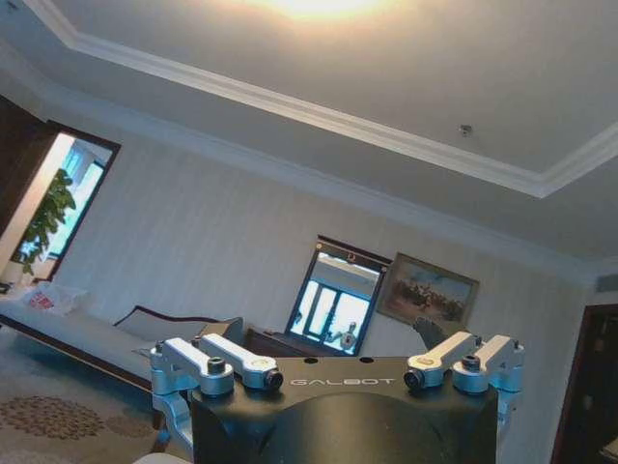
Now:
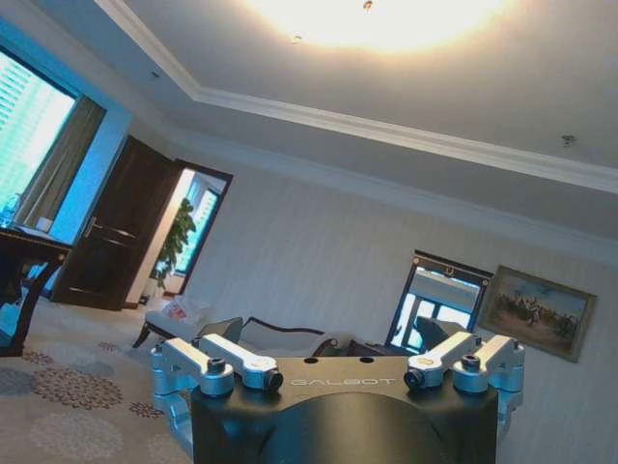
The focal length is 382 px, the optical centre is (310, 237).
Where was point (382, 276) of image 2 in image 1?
[284, 262]
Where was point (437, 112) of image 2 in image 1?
[345, 90]
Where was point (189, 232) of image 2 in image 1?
[67, 209]
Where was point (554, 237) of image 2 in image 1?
[447, 226]
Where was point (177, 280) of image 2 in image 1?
[47, 265]
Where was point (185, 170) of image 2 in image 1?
[61, 135]
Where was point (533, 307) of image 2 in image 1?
[426, 293]
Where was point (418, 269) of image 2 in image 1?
[321, 254]
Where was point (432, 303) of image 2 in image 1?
[332, 290]
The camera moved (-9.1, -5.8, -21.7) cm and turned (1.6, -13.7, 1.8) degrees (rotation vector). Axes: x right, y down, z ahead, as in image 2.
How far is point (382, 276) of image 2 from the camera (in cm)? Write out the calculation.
Same point in image 1: (284, 262)
Lens distortion: small
Corrected for the turn = (284, 262) rotated by (-1.6, 13.7, -1.8) degrees = (377, 273)
Shift in x = 377 - 382 = -5 px, too small to triangulate
Estimated depth ~ 387.9 cm
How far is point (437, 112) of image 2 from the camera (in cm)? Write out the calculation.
Same point in image 1: (345, 90)
Lens distortion: small
Corrected for the turn = (345, 90) rotated by (-1.6, 13.7, -1.8) degrees = (435, 93)
Shift in y = 93 - 112 = -19 px
Pixels from centre = 93 - 237 = -144 px
Depth = (focal length * move down - pixels from centre * move ahead) / shift = (382 * (-5.8) - (-144) * (-21.7)) / (-19) = (-2215.6 - 3124.8) / (-19) = -5340.4 / (-19) = 281.1 cm
